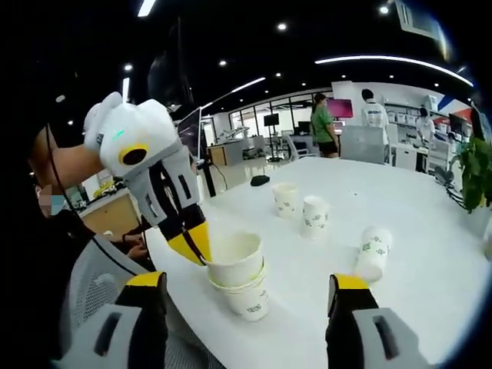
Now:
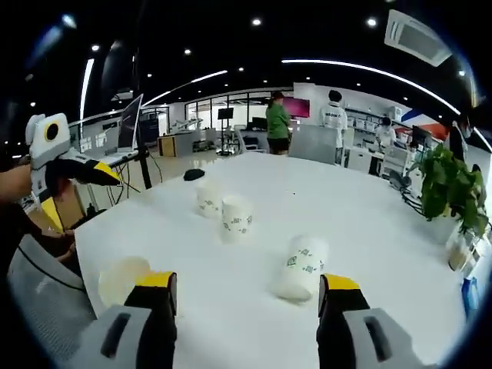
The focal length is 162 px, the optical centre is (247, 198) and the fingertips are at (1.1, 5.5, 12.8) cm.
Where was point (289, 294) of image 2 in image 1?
[365, 275]
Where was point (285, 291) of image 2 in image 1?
[362, 273]
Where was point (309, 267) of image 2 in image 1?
[380, 250]
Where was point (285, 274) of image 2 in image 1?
[362, 258]
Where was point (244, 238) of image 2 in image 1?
[323, 233]
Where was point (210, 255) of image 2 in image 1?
[294, 249]
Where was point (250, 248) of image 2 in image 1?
[328, 242]
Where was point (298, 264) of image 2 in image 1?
[372, 248]
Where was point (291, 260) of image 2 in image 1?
[366, 246]
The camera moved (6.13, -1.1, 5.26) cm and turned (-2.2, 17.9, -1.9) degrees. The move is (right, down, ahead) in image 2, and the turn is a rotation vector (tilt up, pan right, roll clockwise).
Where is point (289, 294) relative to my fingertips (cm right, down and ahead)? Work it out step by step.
Match in image 1: (365, 275)
Lens distortion: too large to triangulate
Depth by eye ≈ 19.4 cm
Right of the camera ≈ 5.9 cm
Down from the camera ≈ 13.4 cm
Offset = (right, down, depth) - fingertips = (5.9, 13.4, 19.4) - (1.1, 5.5, 12.8) = (4.8, 7.9, 6.6) cm
Between the fingers? no
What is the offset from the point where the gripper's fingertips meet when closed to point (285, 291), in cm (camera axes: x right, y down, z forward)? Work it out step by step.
Match in image 1: (362, 273)
Lens distortion: too large to triangulate
Depth by eye ≈ 19.7 cm
Right of the camera ≈ 5.4 cm
Down from the camera ≈ 13.1 cm
Offset = (right, down, depth) - fingertips = (5.4, 13.1, 19.7) - (1.1, 5.5, 12.8) = (4.3, 7.6, 6.9) cm
Between the fingers? no
